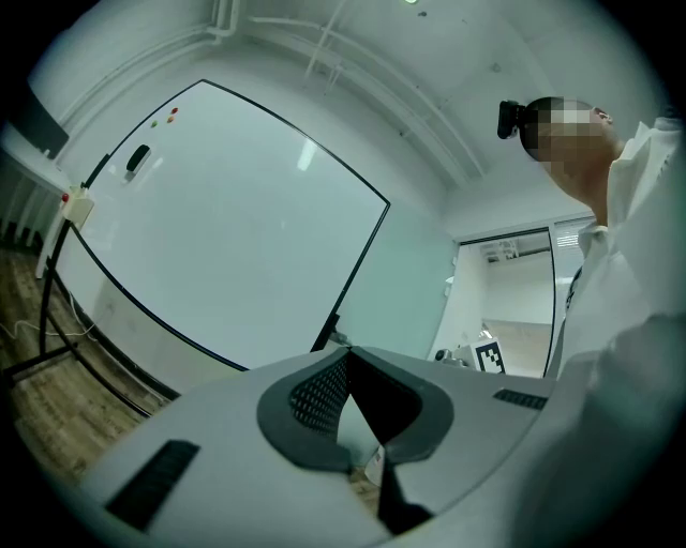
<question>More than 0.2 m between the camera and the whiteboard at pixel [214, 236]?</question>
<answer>Yes.</answer>
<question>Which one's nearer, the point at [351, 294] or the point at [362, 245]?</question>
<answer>The point at [362, 245].</answer>
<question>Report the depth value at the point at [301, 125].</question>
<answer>1.120 m.</answer>
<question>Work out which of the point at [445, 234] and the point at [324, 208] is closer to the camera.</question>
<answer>The point at [324, 208].</answer>
